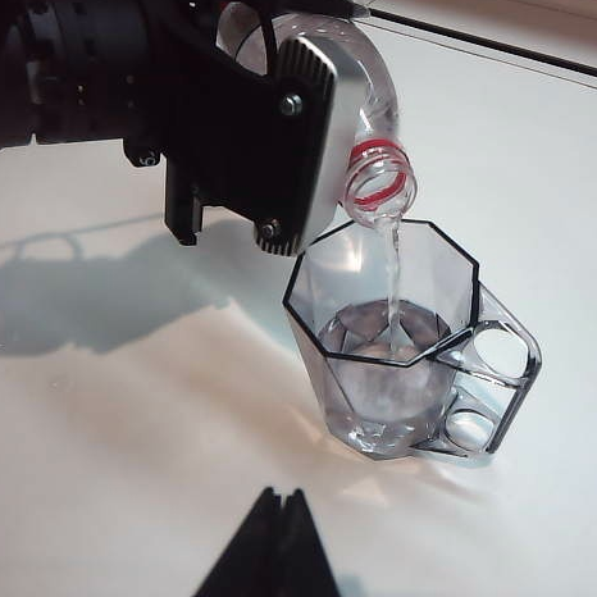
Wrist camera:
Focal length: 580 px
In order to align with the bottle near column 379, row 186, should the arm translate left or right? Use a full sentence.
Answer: Compared with the jaws, the bottle near column 379, row 186 is off to the right.
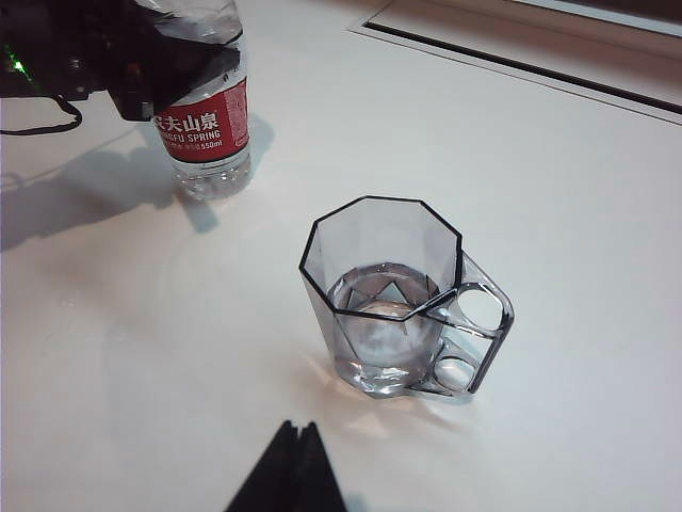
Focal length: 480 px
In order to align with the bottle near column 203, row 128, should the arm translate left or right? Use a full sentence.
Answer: Compared with the jaws, the bottle near column 203, row 128 is off to the left.
